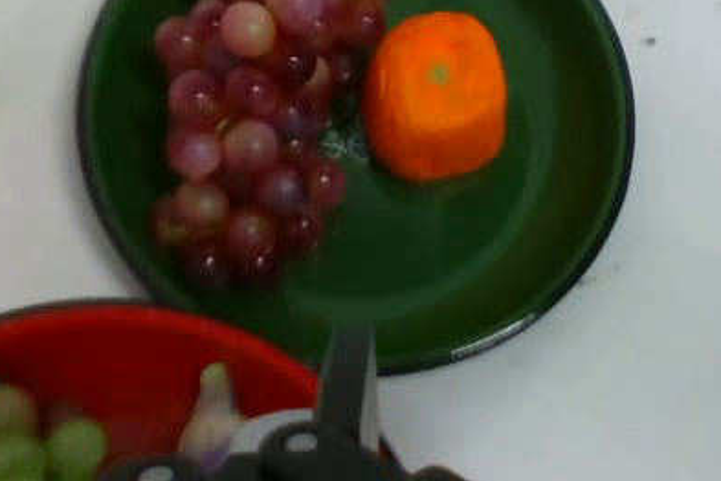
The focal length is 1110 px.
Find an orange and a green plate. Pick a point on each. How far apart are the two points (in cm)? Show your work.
Orange: pixel (437, 94), depth: about 42.8 cm
Green plate: pixel (562, 235), depth: about 44.7 cm
Offset across the image: about 7.5 cm
Depth offset = 44.7 - 42.8 = 1.9 cm
Total distance = sqrt(offset across the image^2 + depth offset^2) = sqrt(7.5^2 + 1.9^2) = 7.7 cm
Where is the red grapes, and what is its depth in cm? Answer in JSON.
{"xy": [254, 79], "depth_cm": 40.6}
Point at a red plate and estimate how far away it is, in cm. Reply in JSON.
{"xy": [123, 353], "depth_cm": 40.8}
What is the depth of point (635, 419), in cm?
44.4
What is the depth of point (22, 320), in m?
0.397
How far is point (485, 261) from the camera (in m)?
0.455
